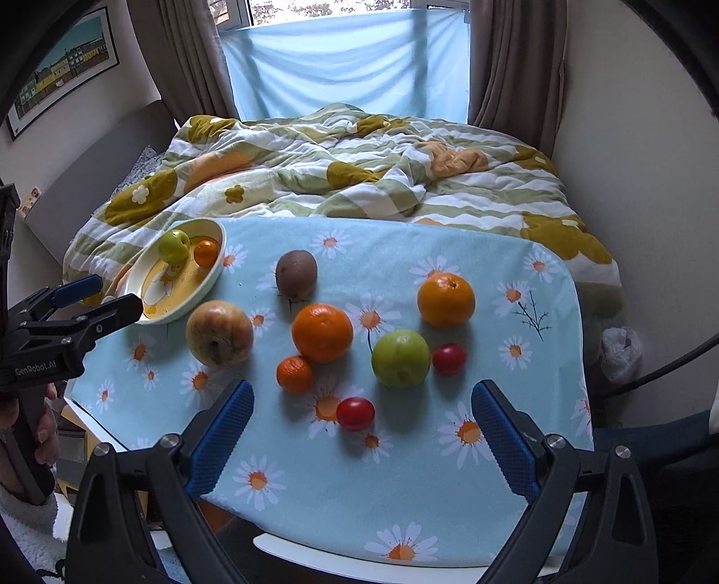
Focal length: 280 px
Which sits in front relative to the camera, the point at <170, 422> or the daisy-print blue tabletop near <450, 493>?
Pretty sure it's the daisy-print blue tabletop near <450, 493>.

i need the depth for the point at <405, 296>
No need to be exact.
Approximately 31 centimetres.

Is the distance from the camera to the point at <497, 510> smaller than the distance from the camera to the point at <494, 172>? True or false?
True

how far between the daisy-print blue tabletop near <450, 493> and the point at <412, 509>
No need to be exact.
4 centimetres

